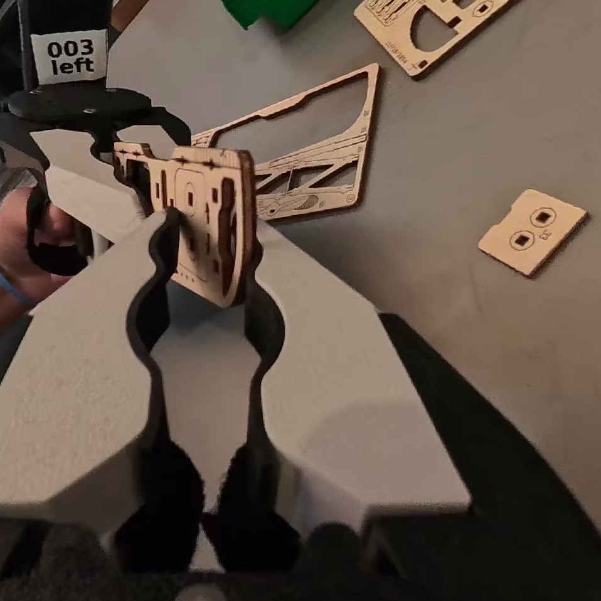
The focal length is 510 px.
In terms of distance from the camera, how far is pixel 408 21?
285 millimetres

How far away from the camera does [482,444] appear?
7.8 cm

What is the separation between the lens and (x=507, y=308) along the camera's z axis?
0.20 metres

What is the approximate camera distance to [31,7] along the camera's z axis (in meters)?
0.21

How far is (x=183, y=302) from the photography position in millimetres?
318

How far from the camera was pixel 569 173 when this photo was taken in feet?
0.69

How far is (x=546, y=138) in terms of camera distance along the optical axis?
220 mm

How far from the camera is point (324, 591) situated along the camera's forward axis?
2.15 inches

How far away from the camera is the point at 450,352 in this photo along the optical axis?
21.1 centimetres
